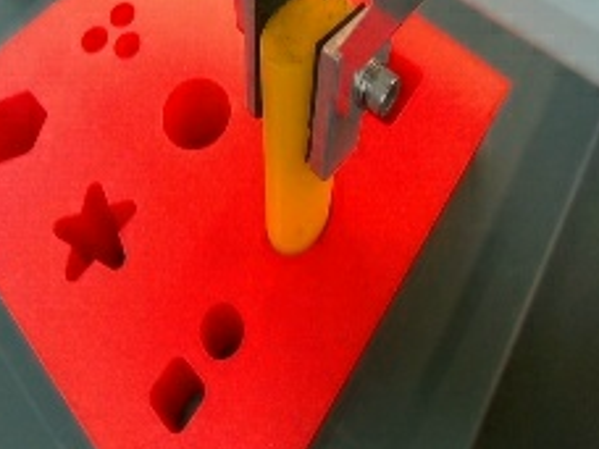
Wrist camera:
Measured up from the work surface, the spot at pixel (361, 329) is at 2 inches.
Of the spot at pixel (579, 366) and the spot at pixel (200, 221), the spot at pixel (200, 221) is higher.
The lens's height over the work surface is 9 inches.
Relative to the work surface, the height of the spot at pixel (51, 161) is 2 inches.
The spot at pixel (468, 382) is 0 inches above the work surface.
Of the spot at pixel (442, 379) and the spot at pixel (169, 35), the spot at pixel (442, 379) is lower.
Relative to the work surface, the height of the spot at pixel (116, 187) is 2 inches.
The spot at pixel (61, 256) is 2 inches above the work surface.
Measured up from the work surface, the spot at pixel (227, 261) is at 2 inches.
